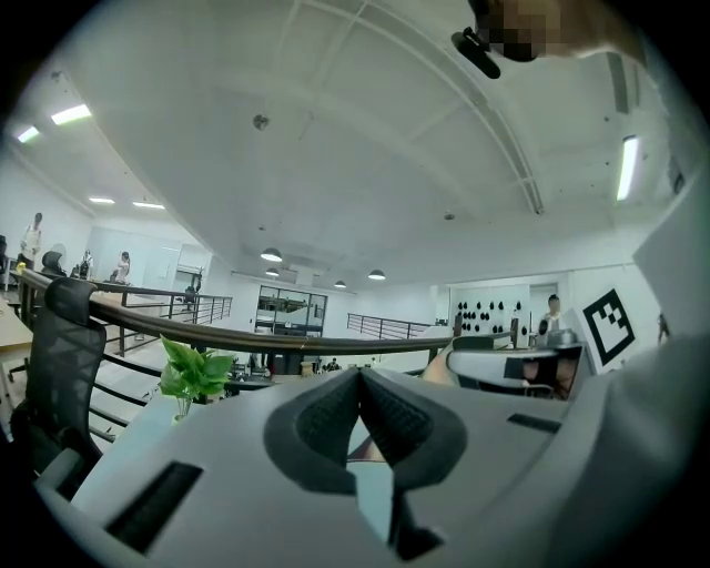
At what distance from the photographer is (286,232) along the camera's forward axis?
4695mm

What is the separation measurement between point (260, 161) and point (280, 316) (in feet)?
20.190

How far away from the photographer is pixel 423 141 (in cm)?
185.0

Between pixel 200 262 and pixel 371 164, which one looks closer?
pixel 371 164

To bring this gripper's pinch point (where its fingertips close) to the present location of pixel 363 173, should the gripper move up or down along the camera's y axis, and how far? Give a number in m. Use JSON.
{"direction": "up", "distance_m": 2.029}

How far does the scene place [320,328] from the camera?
7.572m

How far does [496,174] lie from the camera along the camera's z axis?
198.7cm

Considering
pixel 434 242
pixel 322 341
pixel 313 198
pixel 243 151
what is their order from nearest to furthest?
pixel 322 341 < pixel 243 151 < pixel 313 198 < pixel 434 242

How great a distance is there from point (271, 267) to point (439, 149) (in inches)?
246.56

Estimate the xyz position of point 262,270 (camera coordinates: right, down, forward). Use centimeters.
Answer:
(-390.5, -62.3, 651.3)

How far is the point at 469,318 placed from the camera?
5018mm

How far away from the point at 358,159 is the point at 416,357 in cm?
370.8

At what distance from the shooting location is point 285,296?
718.1cm

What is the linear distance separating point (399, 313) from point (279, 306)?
512.9 centimetres

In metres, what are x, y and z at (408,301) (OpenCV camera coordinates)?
(1.859, 0.566, 5.602)

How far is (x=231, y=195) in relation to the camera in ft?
9.710

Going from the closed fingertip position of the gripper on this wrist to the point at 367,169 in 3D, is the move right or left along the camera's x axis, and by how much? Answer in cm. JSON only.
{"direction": "right", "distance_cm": 21.1}

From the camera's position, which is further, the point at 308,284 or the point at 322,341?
the point at 308,284

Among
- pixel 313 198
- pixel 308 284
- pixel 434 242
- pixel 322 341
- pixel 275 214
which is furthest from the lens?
pixel 308 284

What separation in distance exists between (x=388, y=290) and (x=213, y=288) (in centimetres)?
612.6

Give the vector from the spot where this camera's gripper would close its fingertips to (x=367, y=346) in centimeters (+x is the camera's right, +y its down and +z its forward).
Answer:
(5.7, 26.4, 71.4)

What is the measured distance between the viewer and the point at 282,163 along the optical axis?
240.4 cm

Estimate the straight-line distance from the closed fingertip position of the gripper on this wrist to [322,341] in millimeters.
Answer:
671

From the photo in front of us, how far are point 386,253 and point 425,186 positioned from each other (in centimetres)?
308.2

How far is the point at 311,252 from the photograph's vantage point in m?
5.984

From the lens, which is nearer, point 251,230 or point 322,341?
point 322,341

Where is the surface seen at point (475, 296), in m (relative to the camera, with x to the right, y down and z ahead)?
(4.091, 0.405, 4.963)
